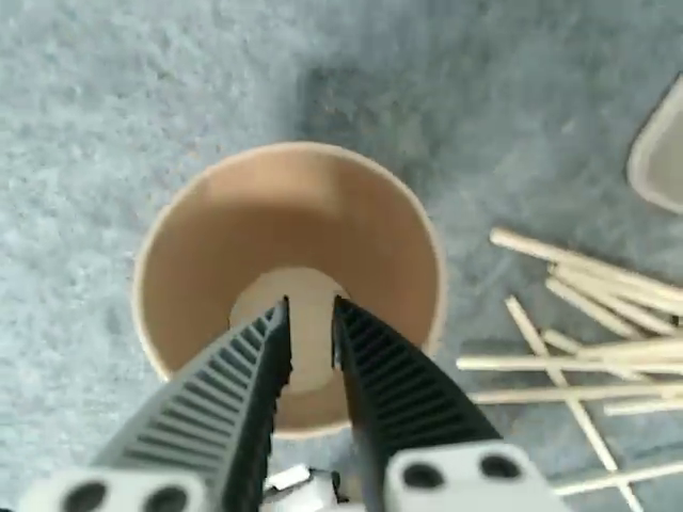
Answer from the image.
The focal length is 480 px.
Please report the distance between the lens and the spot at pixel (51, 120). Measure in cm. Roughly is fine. roughly 17 cm
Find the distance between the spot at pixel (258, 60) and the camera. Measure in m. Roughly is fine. roughly 0.16 m
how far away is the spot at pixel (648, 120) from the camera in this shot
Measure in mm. roughly 177 mm
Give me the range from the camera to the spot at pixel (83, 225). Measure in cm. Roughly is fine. roughly 19 cm
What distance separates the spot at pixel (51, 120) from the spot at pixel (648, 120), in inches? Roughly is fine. roughly 8 in
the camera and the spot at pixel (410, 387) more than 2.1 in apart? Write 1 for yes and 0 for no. 1
